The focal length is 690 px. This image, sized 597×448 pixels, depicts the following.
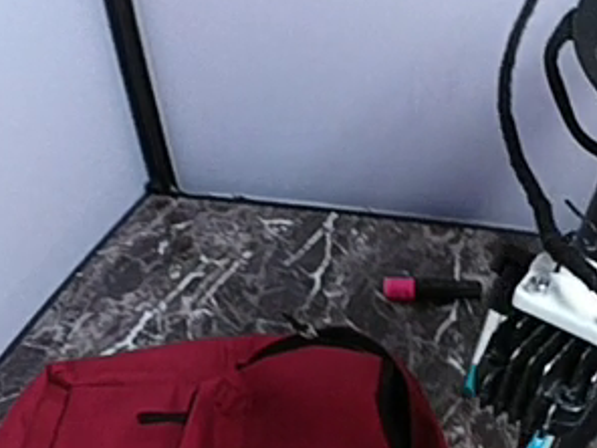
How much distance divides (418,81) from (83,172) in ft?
1.527

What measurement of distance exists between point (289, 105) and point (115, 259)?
308 mm

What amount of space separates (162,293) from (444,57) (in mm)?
439

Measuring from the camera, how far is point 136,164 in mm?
1045

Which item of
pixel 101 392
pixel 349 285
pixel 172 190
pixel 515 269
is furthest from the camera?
pixel 172 190

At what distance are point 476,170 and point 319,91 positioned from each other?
0.230 m

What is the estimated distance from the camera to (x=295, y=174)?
99.9cm

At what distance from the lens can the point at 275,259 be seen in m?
0.843

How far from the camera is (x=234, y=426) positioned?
598 millimetres

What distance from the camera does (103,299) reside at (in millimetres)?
832

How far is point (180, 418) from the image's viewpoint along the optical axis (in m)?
0.573

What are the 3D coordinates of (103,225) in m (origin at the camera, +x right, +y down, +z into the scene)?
(-0.283, -0.002, 0.982)

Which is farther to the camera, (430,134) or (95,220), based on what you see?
(95,220)

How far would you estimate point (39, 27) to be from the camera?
82.0cm

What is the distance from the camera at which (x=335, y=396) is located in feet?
1.746

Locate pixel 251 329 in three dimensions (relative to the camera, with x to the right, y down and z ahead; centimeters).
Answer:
(-5.2, 11.3, 74.4)

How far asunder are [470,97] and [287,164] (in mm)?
292

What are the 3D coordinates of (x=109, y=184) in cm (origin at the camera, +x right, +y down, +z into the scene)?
(-27.5, -6.0, 98.7)

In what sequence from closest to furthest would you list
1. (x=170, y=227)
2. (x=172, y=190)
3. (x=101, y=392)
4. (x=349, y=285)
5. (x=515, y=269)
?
(x=515, y=269) → (x=101, y=392) → (x=349, y=285) → (x=170, y=227) → (x=172, y=190)

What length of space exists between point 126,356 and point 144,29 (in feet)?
1.627

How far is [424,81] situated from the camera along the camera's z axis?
834mm

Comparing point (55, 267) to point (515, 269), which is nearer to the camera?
point (515, 269)
